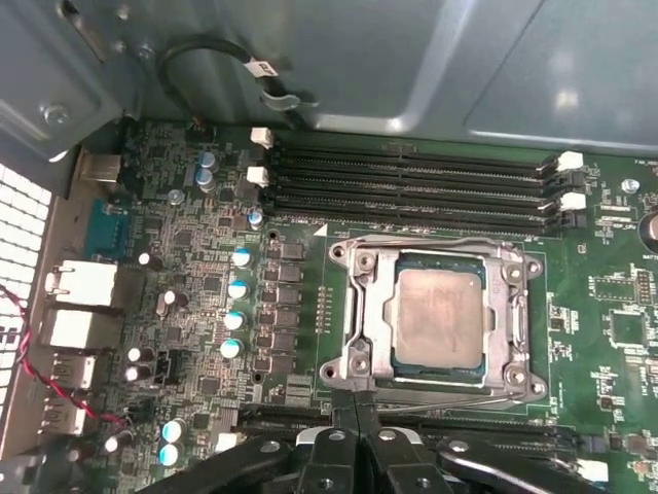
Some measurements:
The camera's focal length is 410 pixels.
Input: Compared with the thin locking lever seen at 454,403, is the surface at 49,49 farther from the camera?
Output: nope
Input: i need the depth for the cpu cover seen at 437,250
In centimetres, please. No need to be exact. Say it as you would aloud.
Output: nineteen centimetres
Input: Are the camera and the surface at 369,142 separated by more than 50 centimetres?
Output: nope
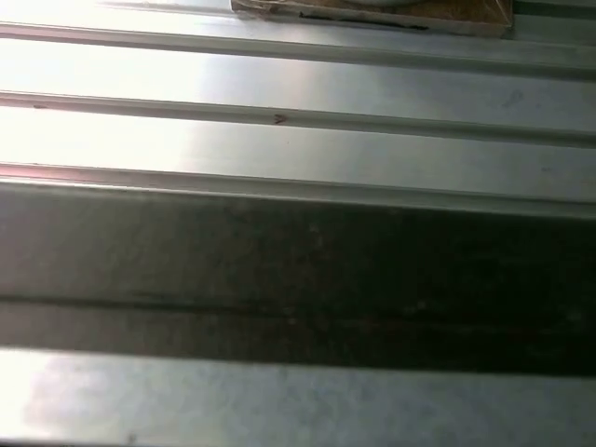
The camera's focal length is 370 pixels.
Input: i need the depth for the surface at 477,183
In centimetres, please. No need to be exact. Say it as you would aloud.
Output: twenty centimetres
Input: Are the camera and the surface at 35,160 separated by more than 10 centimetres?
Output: yep
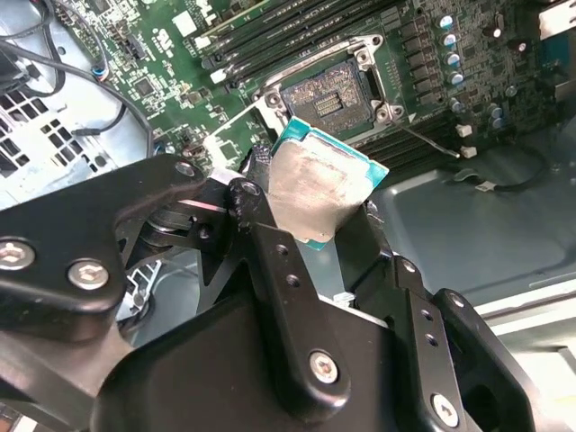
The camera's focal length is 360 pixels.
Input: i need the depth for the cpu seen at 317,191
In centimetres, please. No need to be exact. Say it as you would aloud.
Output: fourteen centimetres
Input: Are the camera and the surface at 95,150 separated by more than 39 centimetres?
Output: nope
